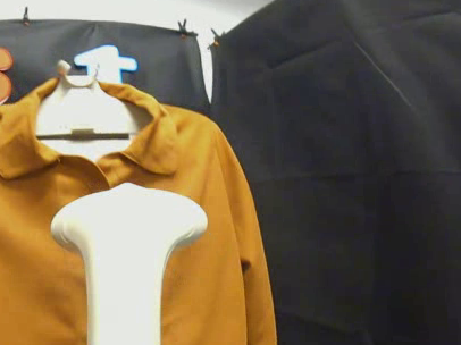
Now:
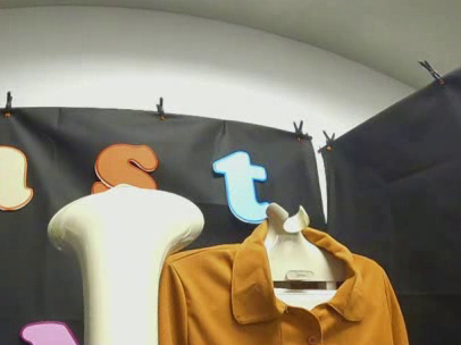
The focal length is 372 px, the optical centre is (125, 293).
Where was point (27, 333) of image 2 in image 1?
out of view
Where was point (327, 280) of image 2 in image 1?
[130, 132]
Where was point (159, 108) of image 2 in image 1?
[23, 16]
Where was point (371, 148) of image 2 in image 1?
[255, 38]
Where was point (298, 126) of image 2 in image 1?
[181, 24]
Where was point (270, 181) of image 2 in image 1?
[142, 71]
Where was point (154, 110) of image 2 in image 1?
[18, 18]
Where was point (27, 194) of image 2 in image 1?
out of view
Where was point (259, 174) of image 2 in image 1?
[129, 64]
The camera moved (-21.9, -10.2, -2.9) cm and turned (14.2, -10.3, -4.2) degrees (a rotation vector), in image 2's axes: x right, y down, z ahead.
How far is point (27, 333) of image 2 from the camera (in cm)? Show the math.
Match in image 1: out of view, so can't triangulate
Estimated depth ≈ 99.2 cm
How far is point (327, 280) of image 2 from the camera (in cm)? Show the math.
Match in image 1: (130, 132)
Lens distortion: too large to triangulate
Estimated depth ≈ 52.3 cm
